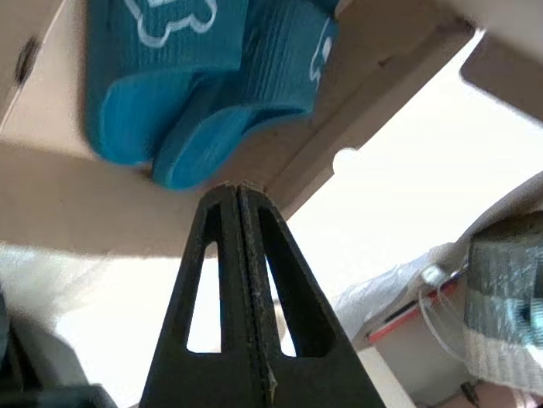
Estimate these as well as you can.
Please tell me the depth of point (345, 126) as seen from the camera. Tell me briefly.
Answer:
In this image, the depth of point (345, 126) is roughly 45.1 centimetres.
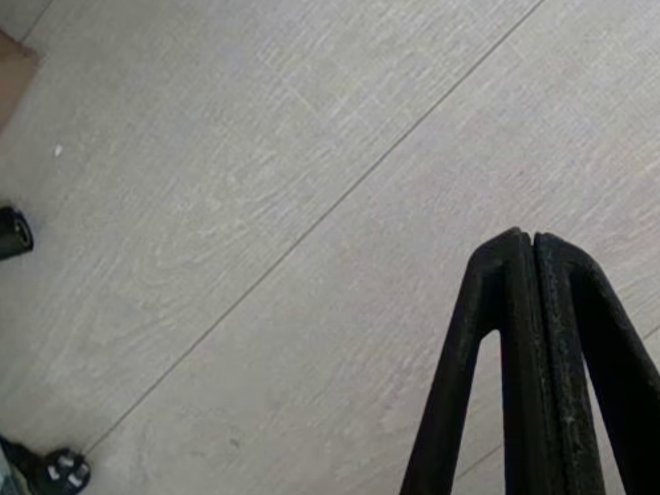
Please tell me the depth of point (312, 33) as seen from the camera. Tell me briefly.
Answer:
In this image, the depth of point (312, 33) is roughly 53.3 centimetres.
